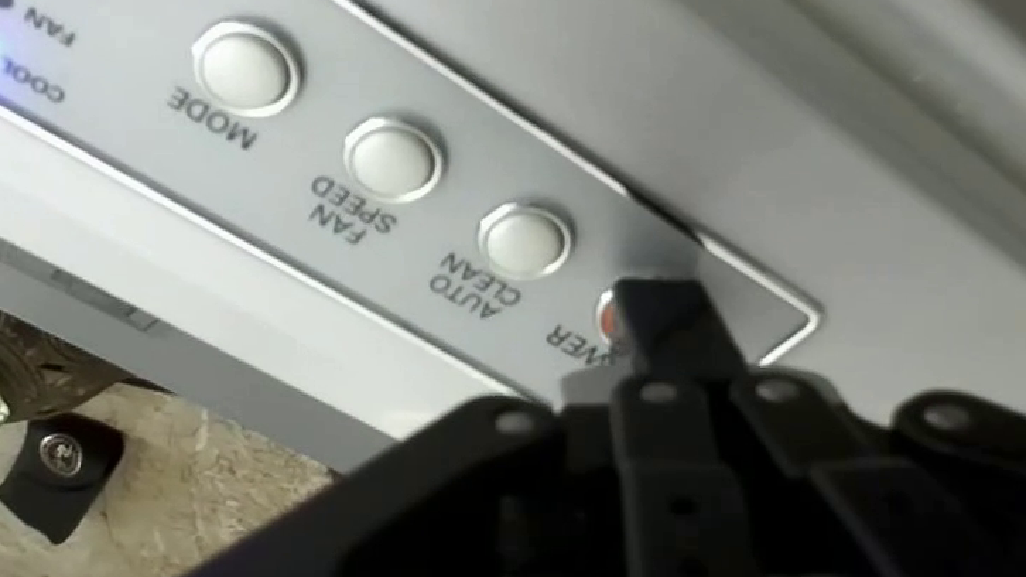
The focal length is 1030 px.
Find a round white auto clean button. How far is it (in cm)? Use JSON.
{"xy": [525, 241], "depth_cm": 17.3}
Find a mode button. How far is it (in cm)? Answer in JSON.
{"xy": [246, 68], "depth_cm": 15.6}
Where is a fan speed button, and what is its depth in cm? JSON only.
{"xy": [392, 163], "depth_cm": 16.5}
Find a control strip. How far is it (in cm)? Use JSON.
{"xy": [133, 37], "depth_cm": 15.6}
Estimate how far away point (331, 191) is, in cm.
17.0
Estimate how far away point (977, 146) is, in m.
0.174
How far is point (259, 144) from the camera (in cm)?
16.6
